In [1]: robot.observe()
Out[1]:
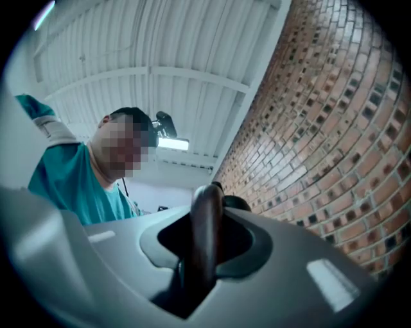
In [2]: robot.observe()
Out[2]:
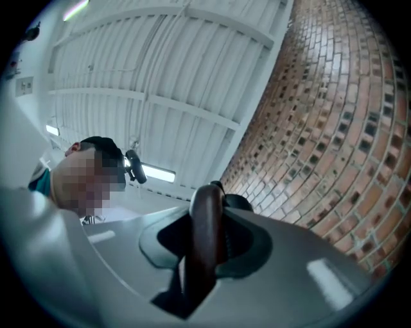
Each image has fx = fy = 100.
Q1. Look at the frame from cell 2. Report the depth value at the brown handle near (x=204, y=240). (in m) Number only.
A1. 0.07

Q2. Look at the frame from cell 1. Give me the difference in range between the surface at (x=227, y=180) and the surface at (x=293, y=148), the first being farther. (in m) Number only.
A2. 0.90

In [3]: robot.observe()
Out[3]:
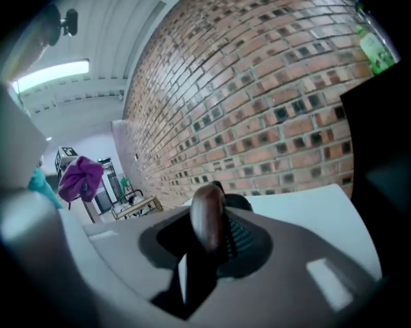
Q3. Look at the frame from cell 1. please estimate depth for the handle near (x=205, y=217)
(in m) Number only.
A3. 0.08

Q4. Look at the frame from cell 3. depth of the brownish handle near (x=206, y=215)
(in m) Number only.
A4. 0.08

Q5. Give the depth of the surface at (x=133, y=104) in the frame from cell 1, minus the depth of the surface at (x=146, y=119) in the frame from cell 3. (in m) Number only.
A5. 0.46

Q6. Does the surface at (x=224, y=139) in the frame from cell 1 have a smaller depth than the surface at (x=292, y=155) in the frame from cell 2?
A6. No.

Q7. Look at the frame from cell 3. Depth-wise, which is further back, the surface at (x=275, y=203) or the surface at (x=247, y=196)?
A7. surface at (x=247, y=196)

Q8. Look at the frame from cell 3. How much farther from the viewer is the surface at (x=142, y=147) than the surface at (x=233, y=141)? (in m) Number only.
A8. 0.74

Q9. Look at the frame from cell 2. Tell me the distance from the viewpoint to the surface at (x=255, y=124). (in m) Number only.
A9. 0.89

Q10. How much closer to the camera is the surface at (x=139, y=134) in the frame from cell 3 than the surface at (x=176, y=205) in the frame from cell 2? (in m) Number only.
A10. 1.00

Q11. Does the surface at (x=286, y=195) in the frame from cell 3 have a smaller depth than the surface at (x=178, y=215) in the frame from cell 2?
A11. No.

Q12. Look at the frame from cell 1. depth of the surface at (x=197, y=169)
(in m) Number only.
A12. 2.52

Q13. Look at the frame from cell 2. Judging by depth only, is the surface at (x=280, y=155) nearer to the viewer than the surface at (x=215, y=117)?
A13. Yes.

